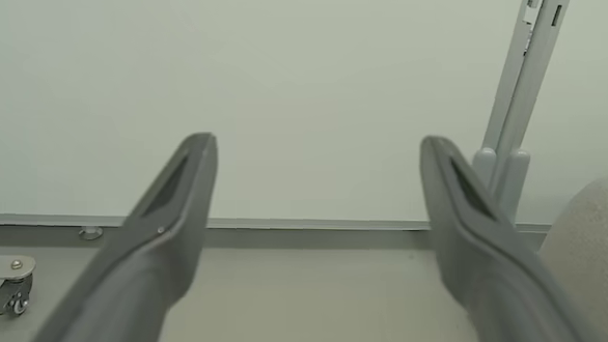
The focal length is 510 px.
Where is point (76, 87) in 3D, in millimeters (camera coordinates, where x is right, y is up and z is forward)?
(-334, 123, 736)

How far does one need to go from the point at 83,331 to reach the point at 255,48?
712mm

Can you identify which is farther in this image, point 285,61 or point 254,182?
point 254,182

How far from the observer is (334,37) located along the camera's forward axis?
758 mm

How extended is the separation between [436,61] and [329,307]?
1.418 ft

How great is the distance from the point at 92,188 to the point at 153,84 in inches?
8.13

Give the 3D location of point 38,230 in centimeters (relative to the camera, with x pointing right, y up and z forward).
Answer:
(-45.2, -10.2, 87.4)

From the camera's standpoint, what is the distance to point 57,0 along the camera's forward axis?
2.208 feet

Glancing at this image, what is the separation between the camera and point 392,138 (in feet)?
2.820

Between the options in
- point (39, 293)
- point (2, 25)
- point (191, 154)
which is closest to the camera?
point (191, 154)

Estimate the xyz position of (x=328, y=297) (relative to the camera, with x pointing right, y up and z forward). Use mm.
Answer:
(41, -208, 862)

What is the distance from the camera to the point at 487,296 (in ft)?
0.249

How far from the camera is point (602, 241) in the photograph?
2.015 ft

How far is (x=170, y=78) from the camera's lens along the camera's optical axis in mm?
751

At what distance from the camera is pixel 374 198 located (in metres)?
0.914

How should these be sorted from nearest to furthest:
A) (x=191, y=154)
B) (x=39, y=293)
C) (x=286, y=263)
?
(x=191, y=154) → (x=39, y=293) → (x=286, y=263)

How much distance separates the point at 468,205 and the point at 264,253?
2.860 ft

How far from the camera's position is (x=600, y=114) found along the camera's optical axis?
2.933 ft

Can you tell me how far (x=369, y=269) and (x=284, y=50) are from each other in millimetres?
427

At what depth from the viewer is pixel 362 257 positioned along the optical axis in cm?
96.2

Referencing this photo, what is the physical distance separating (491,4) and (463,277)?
0.785m

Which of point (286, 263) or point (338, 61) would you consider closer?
point (338, 61)

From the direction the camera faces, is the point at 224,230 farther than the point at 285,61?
Yes
